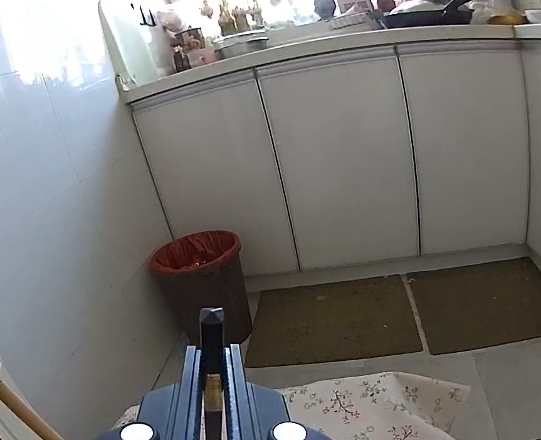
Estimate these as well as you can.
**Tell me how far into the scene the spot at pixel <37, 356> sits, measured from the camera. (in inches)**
About 23.6 in.

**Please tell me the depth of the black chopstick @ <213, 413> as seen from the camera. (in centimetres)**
About 10.7 cm.

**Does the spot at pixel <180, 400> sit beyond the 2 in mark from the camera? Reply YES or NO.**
YES.

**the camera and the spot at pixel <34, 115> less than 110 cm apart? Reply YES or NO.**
YES.

